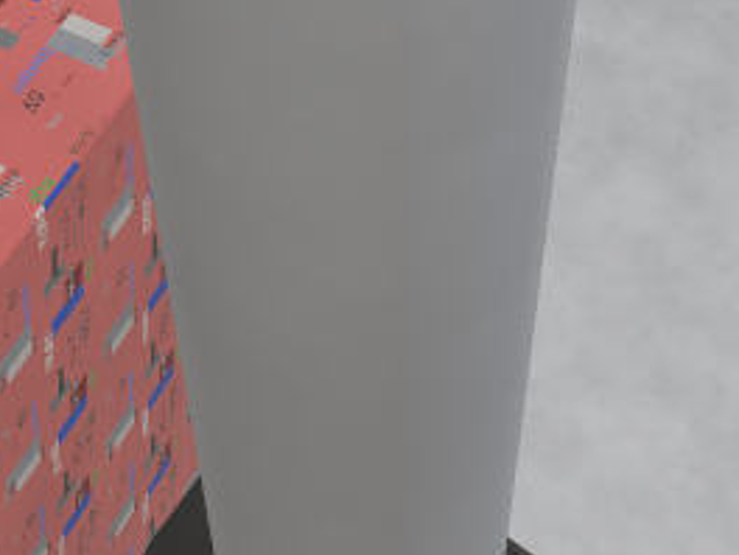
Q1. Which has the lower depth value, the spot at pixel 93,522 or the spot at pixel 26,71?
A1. spot at pixel 26,71

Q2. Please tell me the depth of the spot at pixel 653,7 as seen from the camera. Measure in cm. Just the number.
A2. 214.3

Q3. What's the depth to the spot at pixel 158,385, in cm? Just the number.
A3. 66.6

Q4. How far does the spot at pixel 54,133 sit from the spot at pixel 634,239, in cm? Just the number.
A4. 147.1

